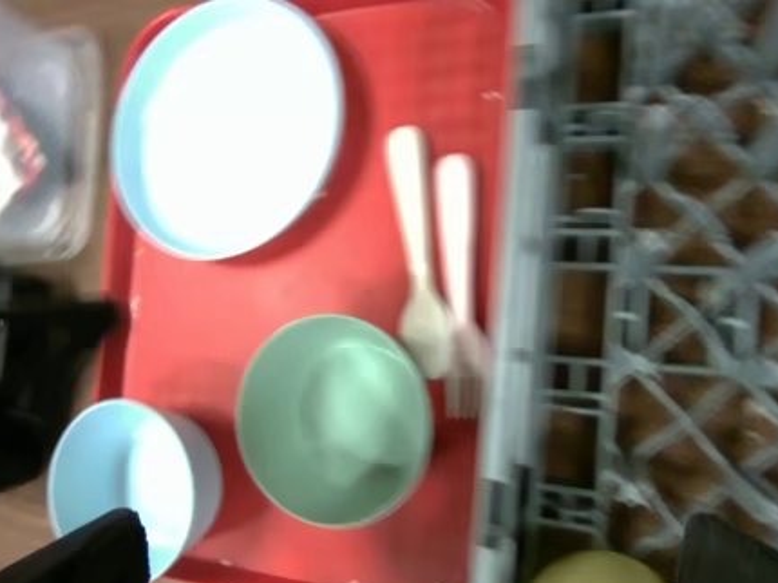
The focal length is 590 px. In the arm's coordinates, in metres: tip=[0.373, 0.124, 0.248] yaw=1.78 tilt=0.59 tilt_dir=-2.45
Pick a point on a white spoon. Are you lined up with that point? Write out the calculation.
White spoon: at (427, 324)
Where the gripper would land: (537, 428)
Gap right in the picture: about -0.068 m
Gap up in the picture: about 0.057 m
Picture right, in the arm's axes = (cos(yaw), sin(yaw)) = (cos(1.78), sin(1.78)) = (-0.208, 0.978)
Picture up, in the arm's axes = (-sin(yaw), cos(yaw)) = (-0.978, -0.208)
Move = gap right * picture right + gap up * picture up = -0.068 * (-0.208, 0.978) + 0.057 * (-0.978, -0.208) = (-0.042, -0.078) m
New position = tip + move = (0.373, 0.124) + (-0.042, -0.078) = (0.331, 0.046) m
Distance to move = sqrt((-0.042)^2 + (-0.078)^2) = 0.089 m
Lined up (within 0.02 m)? 0.089 >= 0.02, so no
